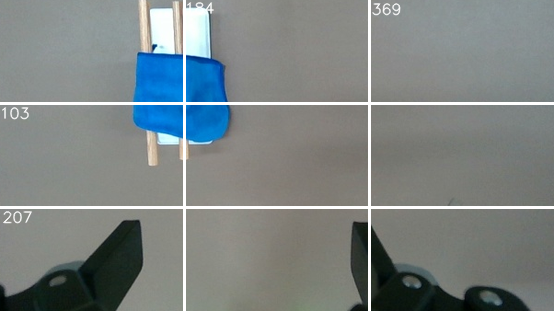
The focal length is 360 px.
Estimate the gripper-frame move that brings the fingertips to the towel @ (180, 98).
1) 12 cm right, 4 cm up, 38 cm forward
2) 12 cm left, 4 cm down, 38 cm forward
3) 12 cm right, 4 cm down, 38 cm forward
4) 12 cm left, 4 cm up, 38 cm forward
4)
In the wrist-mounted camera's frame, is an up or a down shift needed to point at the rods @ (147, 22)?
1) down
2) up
2)
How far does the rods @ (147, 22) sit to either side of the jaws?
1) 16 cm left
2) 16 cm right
1)
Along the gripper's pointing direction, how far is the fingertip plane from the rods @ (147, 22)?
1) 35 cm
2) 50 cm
1)
